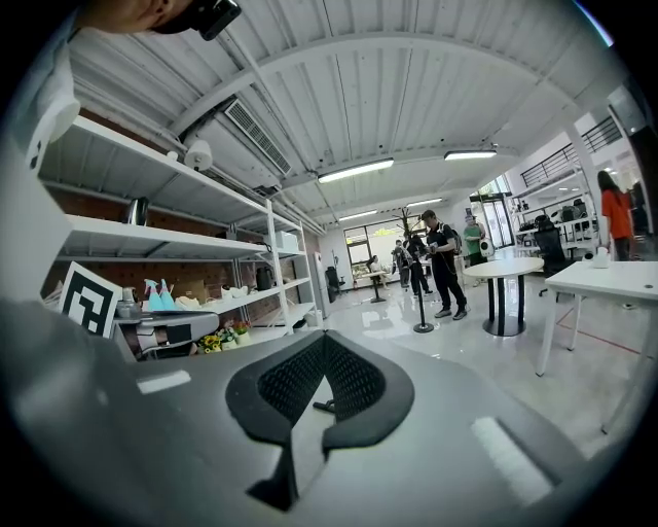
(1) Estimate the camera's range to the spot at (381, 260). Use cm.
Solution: 522.9cm
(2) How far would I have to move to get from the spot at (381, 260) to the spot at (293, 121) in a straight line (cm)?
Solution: 472.4cm
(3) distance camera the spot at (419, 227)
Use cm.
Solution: 531.4cm
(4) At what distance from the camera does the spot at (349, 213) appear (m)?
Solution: 4.786m
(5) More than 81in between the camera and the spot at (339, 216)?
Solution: Yes
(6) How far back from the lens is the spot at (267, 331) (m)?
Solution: 1.388m
